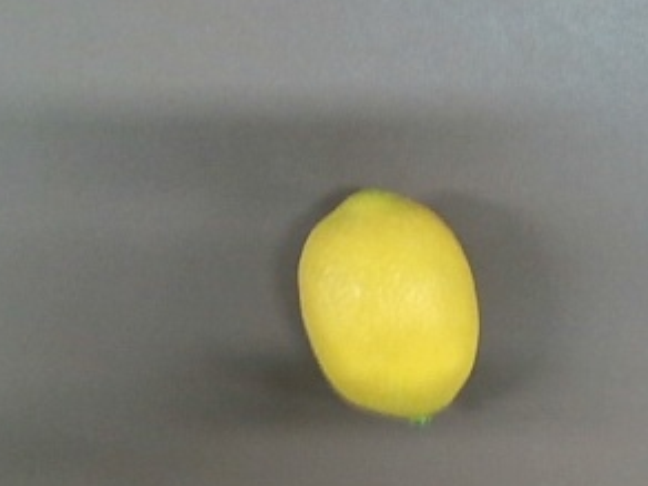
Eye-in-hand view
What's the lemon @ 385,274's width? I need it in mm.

64 millimetres.

